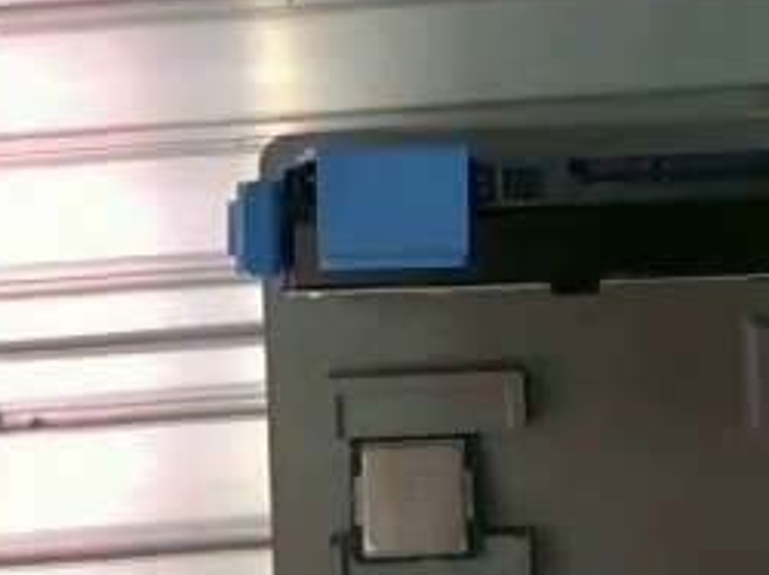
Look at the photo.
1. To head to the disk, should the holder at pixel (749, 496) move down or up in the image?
up
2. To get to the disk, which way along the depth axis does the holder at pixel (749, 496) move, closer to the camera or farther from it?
closer
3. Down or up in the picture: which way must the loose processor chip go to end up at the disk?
up
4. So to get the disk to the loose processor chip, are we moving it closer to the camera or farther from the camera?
farther
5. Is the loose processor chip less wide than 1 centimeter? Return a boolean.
False
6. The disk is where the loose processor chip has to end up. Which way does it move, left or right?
right
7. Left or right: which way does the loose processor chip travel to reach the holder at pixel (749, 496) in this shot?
right
